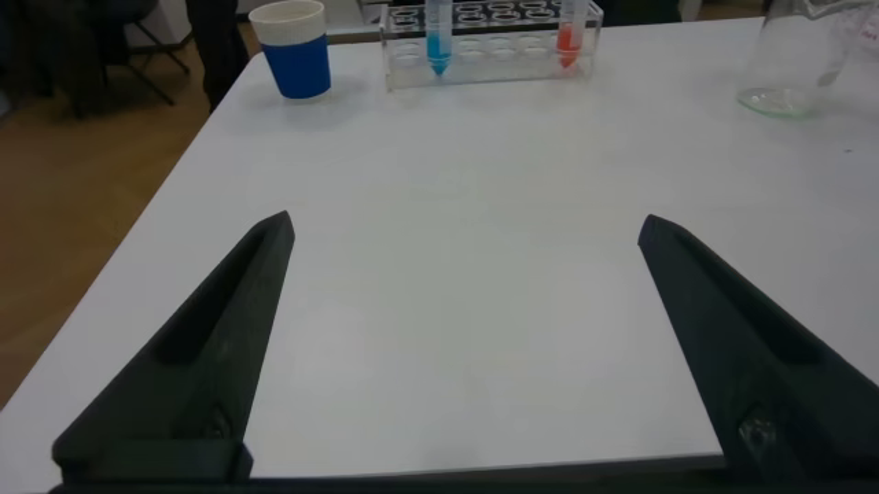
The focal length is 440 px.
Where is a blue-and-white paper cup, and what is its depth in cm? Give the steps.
Position in the image: (289, 22)
Edges: (265, 53), (325, 46)
Size in the image = √((325 − 265)² + (53 − 46)²) = 60 px
Actual size ≈ 6.2 cm
Distance from the camera = focal length × actual size / size in the image = 440 × 6.2 / 60 = 45.5 cm
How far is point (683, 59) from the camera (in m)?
0.537
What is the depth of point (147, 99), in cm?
226.8
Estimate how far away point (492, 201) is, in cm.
35.7
